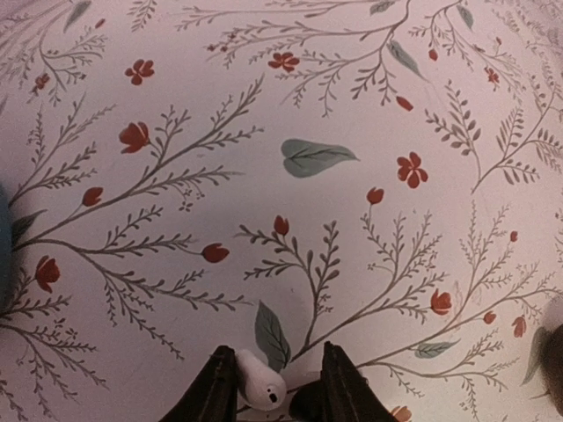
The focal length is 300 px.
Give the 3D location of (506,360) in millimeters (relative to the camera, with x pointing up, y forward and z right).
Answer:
(-76, 105, 112)

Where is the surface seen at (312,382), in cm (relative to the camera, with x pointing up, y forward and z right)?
(-6.8, 10.1, 1.3)

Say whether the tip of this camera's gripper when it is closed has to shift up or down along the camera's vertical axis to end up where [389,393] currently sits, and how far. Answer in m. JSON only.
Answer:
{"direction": "down", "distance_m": 0.025}

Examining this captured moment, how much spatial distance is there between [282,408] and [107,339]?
7.5 cm

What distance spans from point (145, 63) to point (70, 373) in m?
0.153

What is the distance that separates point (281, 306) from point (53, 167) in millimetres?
124

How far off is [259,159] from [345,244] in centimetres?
4.9

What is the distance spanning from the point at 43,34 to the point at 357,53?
21.0 cm

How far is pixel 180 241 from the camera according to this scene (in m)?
0.113

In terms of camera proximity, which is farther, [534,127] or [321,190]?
[534,127]

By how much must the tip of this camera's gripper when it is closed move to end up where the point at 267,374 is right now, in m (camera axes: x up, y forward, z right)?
(-0.007, 0.000, -0.004)

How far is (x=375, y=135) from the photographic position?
5.11 inches

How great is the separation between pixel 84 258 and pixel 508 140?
0.226 meters

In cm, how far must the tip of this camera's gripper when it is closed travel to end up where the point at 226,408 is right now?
2.5

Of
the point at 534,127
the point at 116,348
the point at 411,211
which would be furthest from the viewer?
the point at 534,127

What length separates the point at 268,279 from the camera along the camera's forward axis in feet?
0.365

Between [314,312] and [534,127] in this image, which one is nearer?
[314,312]

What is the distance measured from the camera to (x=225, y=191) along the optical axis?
0.119 m

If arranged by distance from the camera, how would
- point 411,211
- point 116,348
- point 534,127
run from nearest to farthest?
1. point 116,348
2. point 411,211
3. point 534,127

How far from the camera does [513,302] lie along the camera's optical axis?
0.113 meters

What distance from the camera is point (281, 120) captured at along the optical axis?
0.129 m

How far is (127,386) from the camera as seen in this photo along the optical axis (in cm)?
9.6

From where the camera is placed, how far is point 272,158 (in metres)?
0.124

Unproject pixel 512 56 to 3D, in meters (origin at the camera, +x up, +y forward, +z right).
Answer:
(0.113, 0.159, 0.176)

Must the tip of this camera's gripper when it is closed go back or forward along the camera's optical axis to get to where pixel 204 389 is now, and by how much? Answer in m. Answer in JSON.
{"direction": "back", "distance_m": 0.028}

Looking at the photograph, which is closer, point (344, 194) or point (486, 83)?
point (344, 194)

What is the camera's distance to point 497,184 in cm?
12.9
